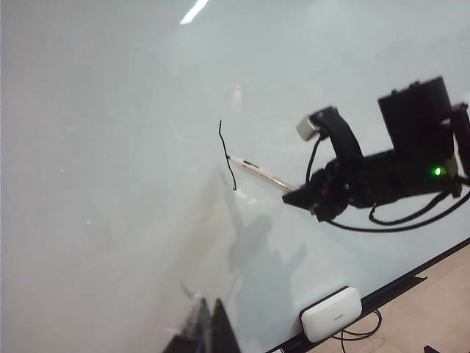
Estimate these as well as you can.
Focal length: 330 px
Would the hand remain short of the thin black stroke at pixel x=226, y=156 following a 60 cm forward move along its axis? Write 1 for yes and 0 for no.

0

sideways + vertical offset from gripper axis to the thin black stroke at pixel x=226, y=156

left 1.9 cm, down 15.2 cm

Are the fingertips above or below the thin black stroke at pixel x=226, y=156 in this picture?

below

